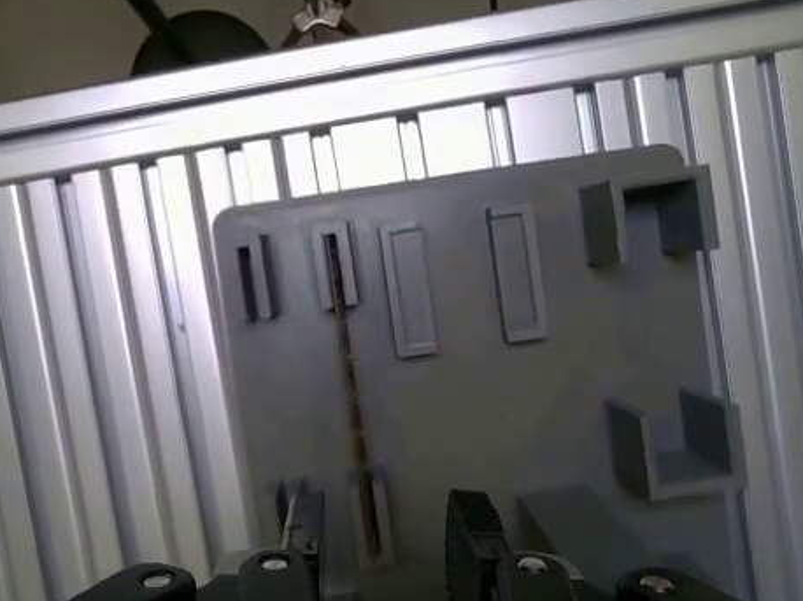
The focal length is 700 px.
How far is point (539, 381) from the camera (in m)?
0.303
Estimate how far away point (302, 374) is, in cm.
30.7
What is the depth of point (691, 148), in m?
0.304
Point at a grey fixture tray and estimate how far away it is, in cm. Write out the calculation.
Location: (525, 298)
Endpoints: (245, 448), (708, 378)
Span in pixels = √((708 - 245)² + (448 - 378)²) = 468 px
True span ≈ 20.6 cm
Depth = focal length × true span / span in pixels = 700 × 20.6 / 468 = 30.8 cm
